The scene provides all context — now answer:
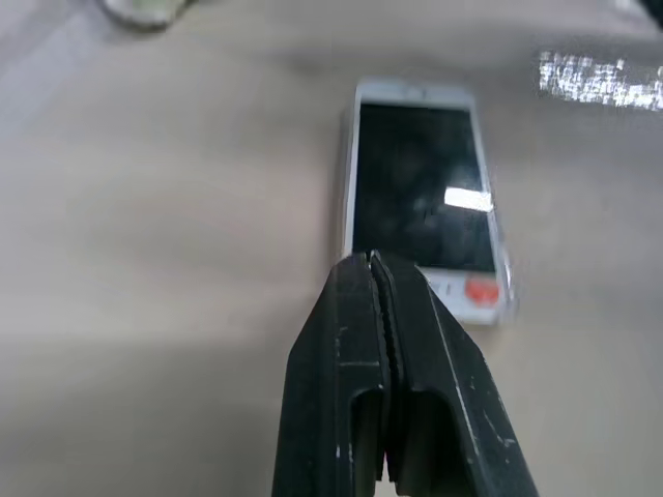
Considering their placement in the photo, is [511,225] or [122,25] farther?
[122,25]

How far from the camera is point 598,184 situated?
0.592 feet

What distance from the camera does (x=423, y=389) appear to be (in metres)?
0.057

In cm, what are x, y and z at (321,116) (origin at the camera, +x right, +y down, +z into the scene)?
(-0.5, -6.6, 20.3)

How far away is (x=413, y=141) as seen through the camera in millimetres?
177

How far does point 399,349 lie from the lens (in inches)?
2.48

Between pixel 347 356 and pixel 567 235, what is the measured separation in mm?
138

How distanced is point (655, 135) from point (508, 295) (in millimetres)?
139

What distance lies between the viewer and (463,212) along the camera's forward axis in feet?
0.520

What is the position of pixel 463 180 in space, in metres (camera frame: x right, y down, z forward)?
(0.054, -0.028, 0.167)

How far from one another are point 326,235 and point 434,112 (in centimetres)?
8.1

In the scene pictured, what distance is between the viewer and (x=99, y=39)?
22.8cm

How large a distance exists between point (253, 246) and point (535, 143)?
14.5 centimetres

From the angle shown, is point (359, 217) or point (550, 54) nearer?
point (359, 217)

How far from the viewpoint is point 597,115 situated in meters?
0.213

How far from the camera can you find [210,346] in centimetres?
12.8

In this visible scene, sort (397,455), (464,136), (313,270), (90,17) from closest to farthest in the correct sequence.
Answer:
1. (397,455)
2. (313,270)
3. (464,136)
4. (90,17)

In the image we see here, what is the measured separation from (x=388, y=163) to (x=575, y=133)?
0.106 m

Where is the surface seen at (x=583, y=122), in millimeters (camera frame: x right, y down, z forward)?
(130, -66, 208)

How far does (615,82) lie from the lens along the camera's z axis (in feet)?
0.758

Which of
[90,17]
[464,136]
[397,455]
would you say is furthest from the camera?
[90,17]

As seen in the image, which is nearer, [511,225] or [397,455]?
[397,455]
